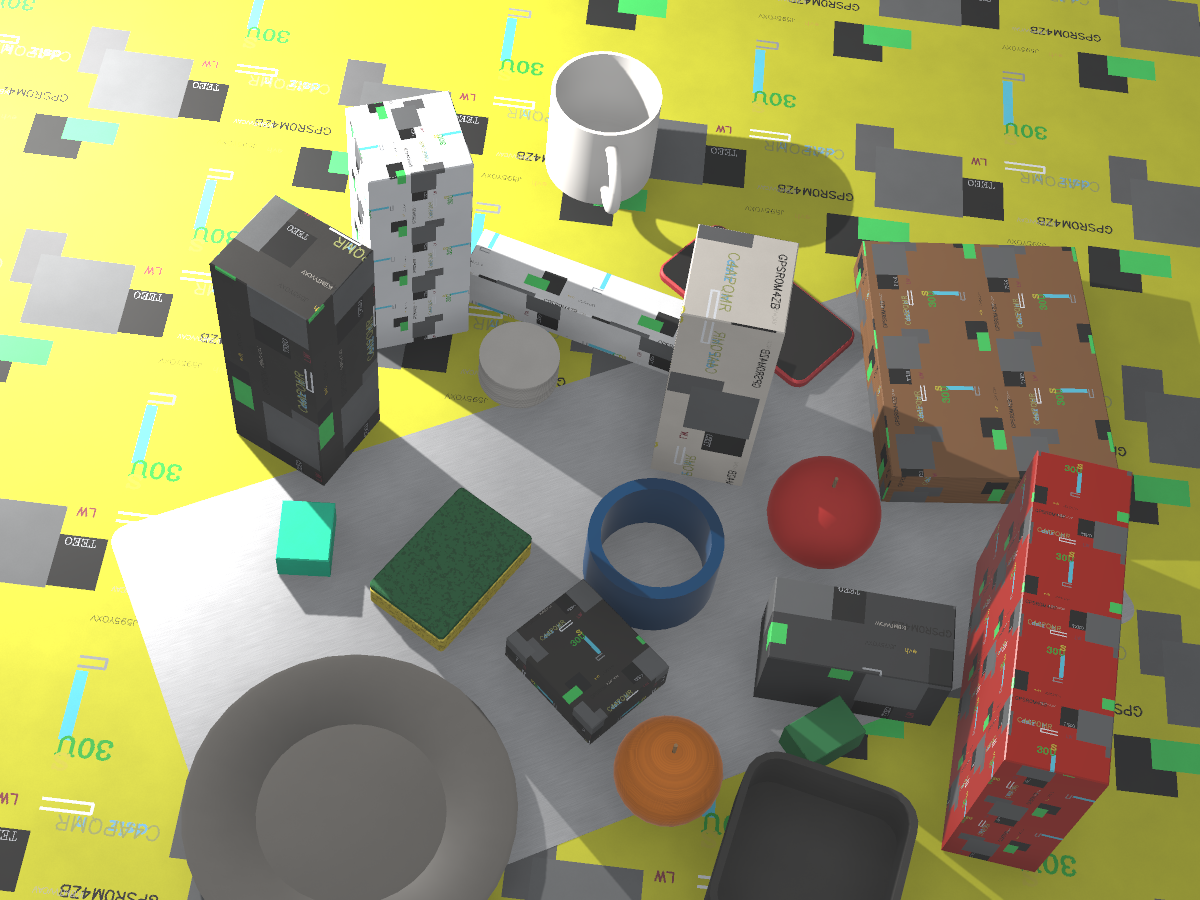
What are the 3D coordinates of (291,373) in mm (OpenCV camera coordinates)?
(-201, -50, 1220)

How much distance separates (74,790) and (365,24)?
2.266 feet

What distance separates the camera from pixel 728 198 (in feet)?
4.893

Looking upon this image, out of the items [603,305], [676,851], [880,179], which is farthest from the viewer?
[880,179]

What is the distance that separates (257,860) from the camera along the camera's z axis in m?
1.176

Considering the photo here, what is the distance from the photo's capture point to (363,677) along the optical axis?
1.239 metres

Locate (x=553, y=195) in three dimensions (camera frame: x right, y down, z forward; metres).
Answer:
(-0.037, -0.201, 1.479)

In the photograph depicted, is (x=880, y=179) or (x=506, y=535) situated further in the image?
(x=880, y=179)

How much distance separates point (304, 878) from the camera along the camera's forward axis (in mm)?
1174

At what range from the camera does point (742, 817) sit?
48.01 inches

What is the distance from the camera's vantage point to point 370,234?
1271 millimetres

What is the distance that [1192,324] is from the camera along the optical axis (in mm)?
1463

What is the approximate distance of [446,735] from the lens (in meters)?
1.225

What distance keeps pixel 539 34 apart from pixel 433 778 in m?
0.665

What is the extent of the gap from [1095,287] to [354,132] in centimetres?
60.5

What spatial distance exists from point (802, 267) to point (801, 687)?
372 mm

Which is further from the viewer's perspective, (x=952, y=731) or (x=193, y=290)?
(x=193, y=290)
